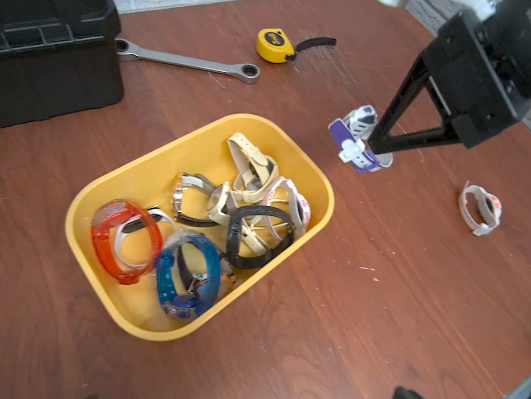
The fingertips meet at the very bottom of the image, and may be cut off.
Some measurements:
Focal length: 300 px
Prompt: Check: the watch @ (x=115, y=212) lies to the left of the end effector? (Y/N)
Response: Y

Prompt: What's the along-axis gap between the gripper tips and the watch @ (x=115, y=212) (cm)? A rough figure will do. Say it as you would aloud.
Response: twenty centimetres

